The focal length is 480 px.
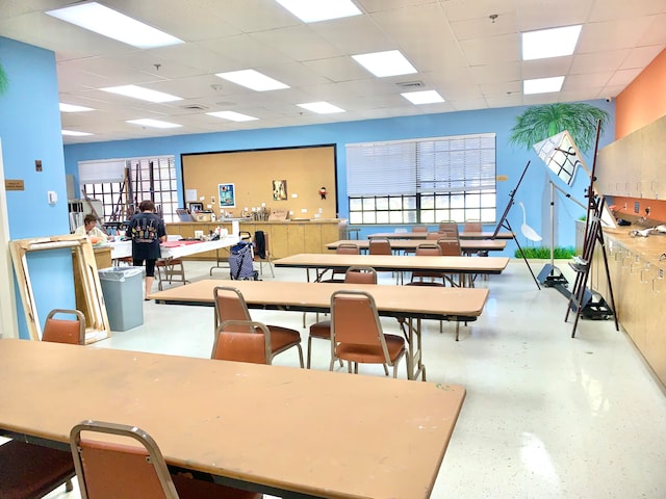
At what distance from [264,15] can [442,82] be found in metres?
3.78

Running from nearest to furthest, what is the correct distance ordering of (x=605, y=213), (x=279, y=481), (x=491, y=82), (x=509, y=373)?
(x=279, y=481) → (x=509, y=373) → (x=605, y=213) → (x=491, y=82)

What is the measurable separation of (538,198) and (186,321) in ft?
24.4

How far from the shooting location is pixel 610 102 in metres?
9.23

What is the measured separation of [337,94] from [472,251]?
3371 mm

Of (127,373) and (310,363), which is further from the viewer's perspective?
(310,363)

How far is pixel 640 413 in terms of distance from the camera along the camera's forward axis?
10.4 feet

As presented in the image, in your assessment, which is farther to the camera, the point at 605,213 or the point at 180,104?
the point at 180,104

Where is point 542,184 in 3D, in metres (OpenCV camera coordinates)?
(4.27, -1.33, 9.86)

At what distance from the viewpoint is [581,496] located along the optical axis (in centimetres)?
231

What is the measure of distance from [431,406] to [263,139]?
35.2 feet

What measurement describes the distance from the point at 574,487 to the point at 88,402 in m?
2.26

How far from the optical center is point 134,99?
7793mm

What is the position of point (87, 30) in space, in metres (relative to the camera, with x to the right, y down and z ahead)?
(-2.37, -2.12, 4.69)

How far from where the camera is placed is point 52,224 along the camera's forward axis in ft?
17.0

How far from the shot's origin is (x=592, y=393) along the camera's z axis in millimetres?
3488

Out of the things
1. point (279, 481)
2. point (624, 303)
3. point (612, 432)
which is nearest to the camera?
point (279, 481)

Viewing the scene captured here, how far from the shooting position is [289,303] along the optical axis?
11.3ft

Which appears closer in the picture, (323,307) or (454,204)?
(323,307)

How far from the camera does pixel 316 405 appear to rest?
1.68 metres

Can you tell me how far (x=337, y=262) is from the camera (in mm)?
5207

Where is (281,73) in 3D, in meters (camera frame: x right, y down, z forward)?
(-0.70, -2.39, 6.55)

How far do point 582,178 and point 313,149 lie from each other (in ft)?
19.0
